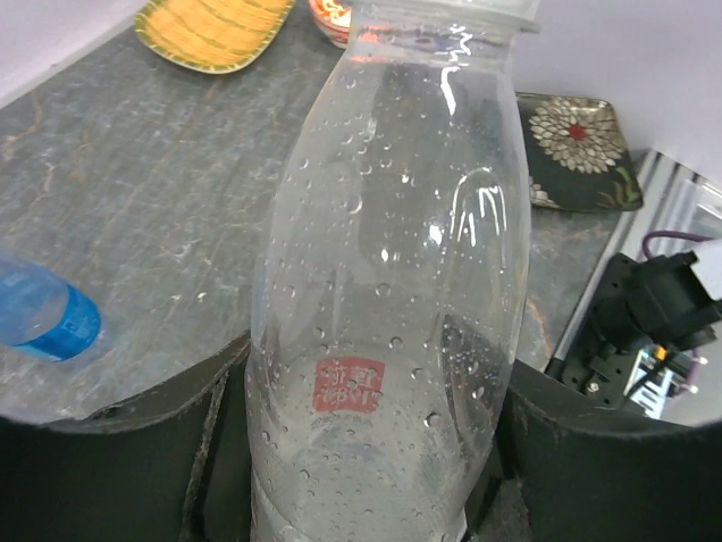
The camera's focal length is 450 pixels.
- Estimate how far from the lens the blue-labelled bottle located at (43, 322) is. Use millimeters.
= 331
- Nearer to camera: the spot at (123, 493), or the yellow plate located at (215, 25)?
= spot at (123, 493)
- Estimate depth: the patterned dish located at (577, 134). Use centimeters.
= 62.8
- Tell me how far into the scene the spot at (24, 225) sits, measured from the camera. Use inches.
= 18.9
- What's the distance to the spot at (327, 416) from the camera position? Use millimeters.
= 77
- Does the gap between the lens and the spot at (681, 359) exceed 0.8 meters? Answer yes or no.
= no
